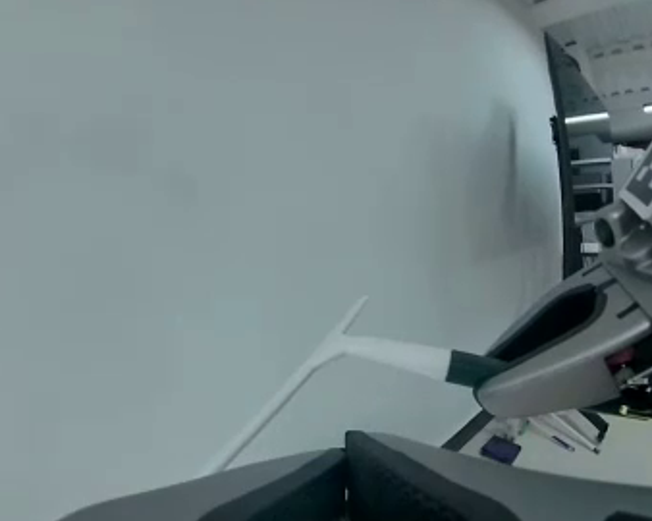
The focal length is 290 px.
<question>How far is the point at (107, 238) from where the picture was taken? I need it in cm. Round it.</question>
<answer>Close to 50 centimetres.</answer>
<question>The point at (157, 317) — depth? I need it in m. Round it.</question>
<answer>Depth: 0.55 metres.</answer>
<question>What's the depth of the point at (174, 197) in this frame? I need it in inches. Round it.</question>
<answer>Somewhere near 22 inches.</answer>
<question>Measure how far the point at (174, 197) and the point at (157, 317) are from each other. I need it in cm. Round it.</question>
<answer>Around 25 centimetres, point to point.</answer>
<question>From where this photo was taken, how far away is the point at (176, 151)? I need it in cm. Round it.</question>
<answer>It's about 57 centimetres away.</answer>
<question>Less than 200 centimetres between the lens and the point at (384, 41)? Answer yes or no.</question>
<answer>Yes.</answer>
